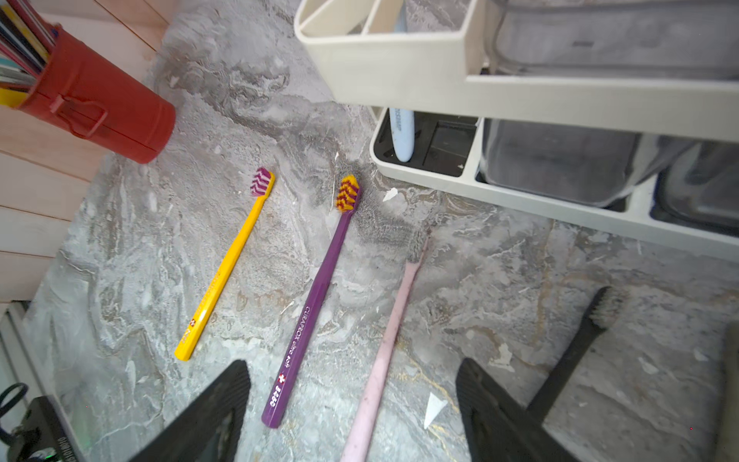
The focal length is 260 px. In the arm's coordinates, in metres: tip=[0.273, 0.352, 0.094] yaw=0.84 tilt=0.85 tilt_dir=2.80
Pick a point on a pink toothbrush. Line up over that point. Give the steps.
Pink toothbrush: pixel (394, 316)
Where the gripper would land: (407, 350)
Error right in the image ≈ -0.006 m
Error up in the image ≈ 0.019 m
Image right, in the arm's axes = (cos(yaw), sin(yaw)) = (cos(0.84), sin(0.84)) = (0.667, 0.745)
Image up, in the arm's axes = (-sin(yaw), cos(yaw)) = (-0.745, 0.667)
Move = error right × image right + error up × image up = -0.006 × (0.667, 0.745) + 0.019 × (-0.745, 0.667) = (-0.018, 0.008) m
Goal = tip + move = (0.273, 0.352) + (-0.018, 0.008) = (0.255, 0.360) m
Length of the move = √((-0.018)² + 0.008²) = 0.01970 m
Lined up before moving (within 0.02 m)? 0.01970 < 0.02, so yes
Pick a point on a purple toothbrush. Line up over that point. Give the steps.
Purple toothbrush: pixel (316, 296)
Where the gripper would land: (407, 350)
Error right in the image ≈ -0.065 m
Error up in the image ≈ 0.032 m
Image right, in the arm's axes = (cos(yaw), sin(yaw)) = (cos(0.84), sin(0.84)) = (0.667, 0.745)
Image up, in the arm's axes = (-sin(yaw), cos(yaw)) = (-0.745, 0.667)
Move = error right × image right + error up × image up = -0.065 × (0.667, 0.745) + 0.032 × (-0.745, 0.667) = (-0.067, -0.027) m
Goal = tip + move = (0.273, 0.352) + (-0.067, -0.027) = (0.206, 0.325) m
Length of the move = √((-0.067)² + (-0.027)²) = 0.072 m
Lined up before moving (within 0.02 m)? 0.072 ≥ 0.02, so no
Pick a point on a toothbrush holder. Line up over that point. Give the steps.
Toothbrush holder: pixel (399, 60)
Where the gripper would land: (407, 350)
Error right in the image ≈ 0.027 m (measured parallel to the ground, though from here the point appears left of the landing spot)
Error up in the image ≈ 0.100 m
Image right, in the arm's axes = (cos(yaw), sin(yaw)) = (cos(0.84), sin(0.84)) = (0.667, 0.745)
Image up, in the arm's axes = (-sin(yaw), cos(yaw)) = (-0.745, 0.667)
Move = error right × image right + error up × image up = 0.027 × (0.667, 0.745) + 0.100 × (-0.745, 0.667) = (-0.056, 0.087) m
Goal = tip + move = (0.273, 0.352) + (-0.056, 0.087) = (0.217, 0.439) m
Length of the move = √((-0.056)² + 0.087²) = 0.103 m
Lined up before moving (within 0.02 m)? 0.103 ≥ 0.02, so no
